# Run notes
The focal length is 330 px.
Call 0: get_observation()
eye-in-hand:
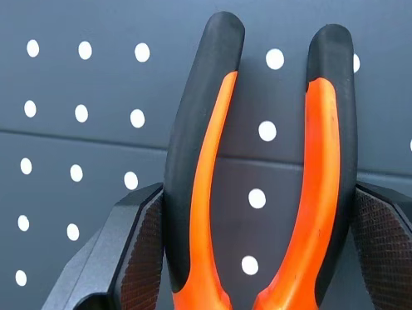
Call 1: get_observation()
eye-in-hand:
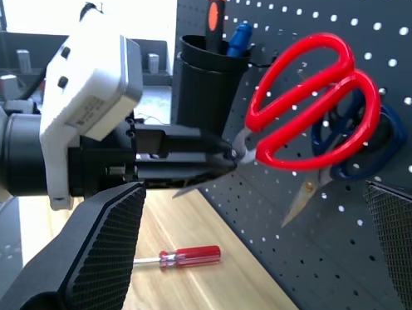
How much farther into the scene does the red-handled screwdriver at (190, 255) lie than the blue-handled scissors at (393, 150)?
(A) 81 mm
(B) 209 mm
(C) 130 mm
B
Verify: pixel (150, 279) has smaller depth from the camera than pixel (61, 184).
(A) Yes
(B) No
B
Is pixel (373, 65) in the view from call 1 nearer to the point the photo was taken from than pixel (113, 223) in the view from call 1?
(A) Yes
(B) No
B
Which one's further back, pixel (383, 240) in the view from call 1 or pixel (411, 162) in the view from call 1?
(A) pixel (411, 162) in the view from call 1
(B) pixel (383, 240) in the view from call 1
A
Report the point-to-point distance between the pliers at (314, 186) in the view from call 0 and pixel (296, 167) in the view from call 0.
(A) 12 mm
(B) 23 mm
B
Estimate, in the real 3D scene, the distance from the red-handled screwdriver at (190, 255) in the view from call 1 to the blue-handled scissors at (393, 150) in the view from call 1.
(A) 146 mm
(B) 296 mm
B
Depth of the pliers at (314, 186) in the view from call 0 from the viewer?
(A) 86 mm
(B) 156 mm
A
